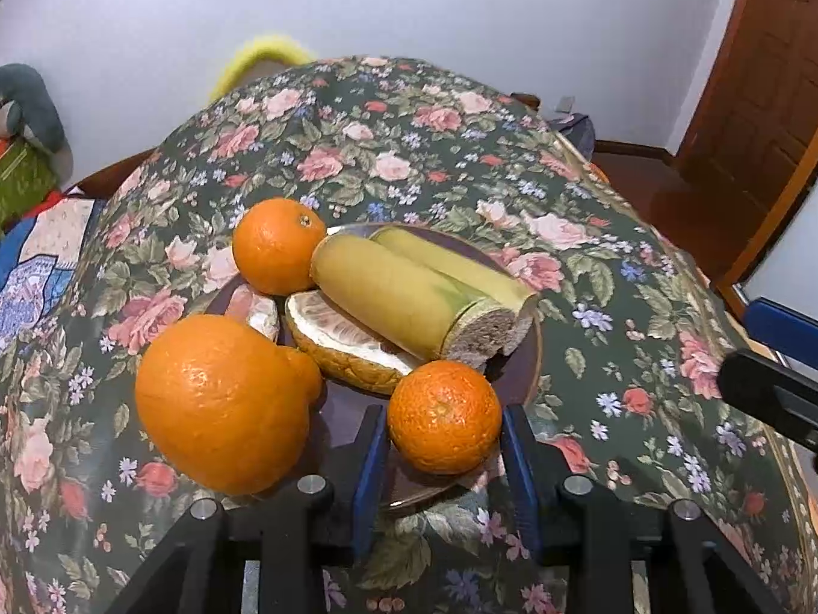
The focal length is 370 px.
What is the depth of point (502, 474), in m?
0.157
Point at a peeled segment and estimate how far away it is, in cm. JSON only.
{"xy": [257, 310], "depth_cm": 18.5}
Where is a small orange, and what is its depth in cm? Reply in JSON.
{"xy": [444, 418], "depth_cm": 10.4}
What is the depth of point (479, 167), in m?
0.345
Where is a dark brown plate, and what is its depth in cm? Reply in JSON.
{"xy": [522, 367], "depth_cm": 17.2}
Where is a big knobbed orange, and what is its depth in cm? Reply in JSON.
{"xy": [224, 403], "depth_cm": 9.0}
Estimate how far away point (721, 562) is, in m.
0.045
